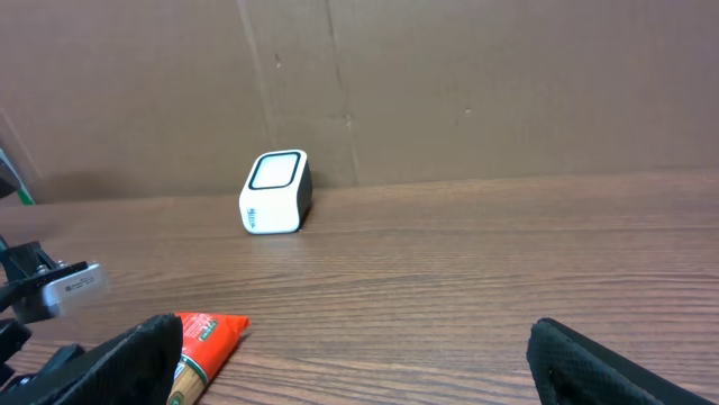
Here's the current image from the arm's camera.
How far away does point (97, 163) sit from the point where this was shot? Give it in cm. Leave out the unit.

78.9

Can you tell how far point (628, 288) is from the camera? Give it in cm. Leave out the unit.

33.7

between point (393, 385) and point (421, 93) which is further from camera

point (421, 93)

